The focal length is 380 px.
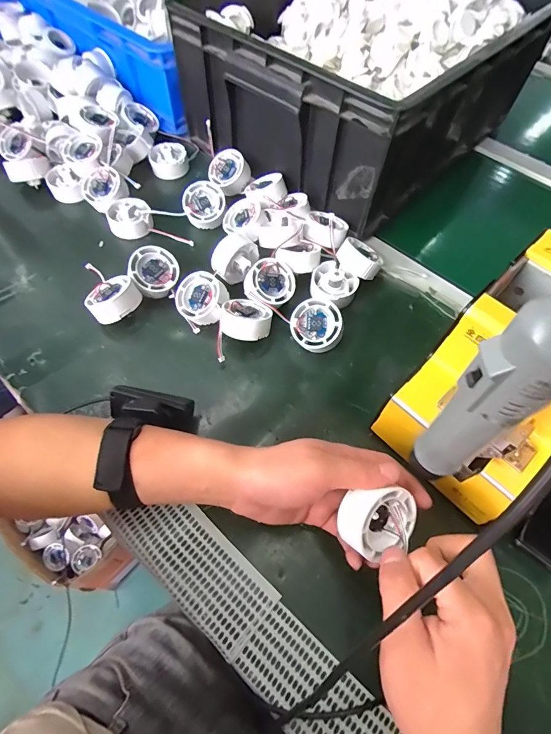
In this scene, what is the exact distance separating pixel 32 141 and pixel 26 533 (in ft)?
2.43

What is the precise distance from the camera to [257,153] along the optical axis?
0.57m

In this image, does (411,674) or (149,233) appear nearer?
(411,674)

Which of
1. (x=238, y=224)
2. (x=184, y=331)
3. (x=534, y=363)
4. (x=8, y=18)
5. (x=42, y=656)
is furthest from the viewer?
(x=42, y=656)

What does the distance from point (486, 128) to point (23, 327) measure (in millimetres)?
753

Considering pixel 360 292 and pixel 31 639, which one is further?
pixel 31 639

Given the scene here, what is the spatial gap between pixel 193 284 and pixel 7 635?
3.320ft

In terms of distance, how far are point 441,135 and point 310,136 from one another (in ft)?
0.58

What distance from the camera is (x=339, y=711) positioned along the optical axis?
0.25m

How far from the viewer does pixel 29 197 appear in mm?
555

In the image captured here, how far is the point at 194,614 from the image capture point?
301 millimetres

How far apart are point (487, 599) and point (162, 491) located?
22.8cm

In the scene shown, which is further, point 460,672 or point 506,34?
point 506,34

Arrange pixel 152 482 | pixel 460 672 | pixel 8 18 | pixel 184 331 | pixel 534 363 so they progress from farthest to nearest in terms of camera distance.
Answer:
pixel 8 18, pixel 184 331, pixel 152 482, pixel 460 672, pixel 534 363

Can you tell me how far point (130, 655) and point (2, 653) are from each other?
73.1cm

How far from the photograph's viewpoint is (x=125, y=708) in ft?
1.22

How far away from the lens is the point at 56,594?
93.3 cm

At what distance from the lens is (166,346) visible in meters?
0.42

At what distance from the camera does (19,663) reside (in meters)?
0.88

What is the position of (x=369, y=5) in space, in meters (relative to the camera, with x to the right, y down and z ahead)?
(0.124, -0.474, 0.500)

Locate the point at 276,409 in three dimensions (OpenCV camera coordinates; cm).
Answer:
(0.1, 4.3, 38.2)

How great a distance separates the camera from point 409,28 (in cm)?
47.4

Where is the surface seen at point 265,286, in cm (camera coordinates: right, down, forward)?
(-1.1, -9.1, 43.2)
